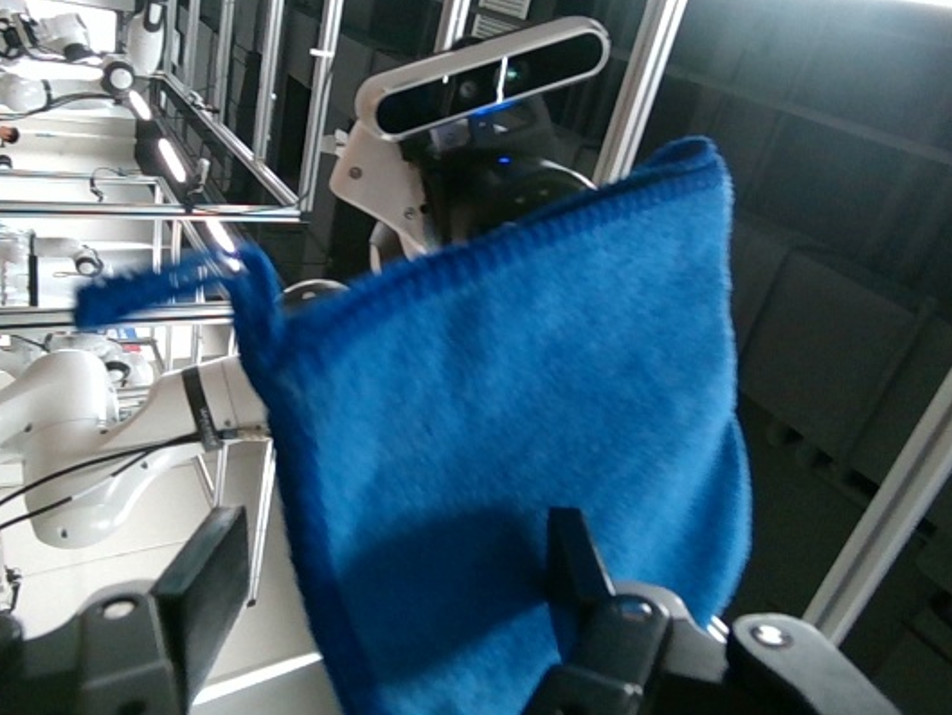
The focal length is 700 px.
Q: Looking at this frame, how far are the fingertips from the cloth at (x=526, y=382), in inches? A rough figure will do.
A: 2
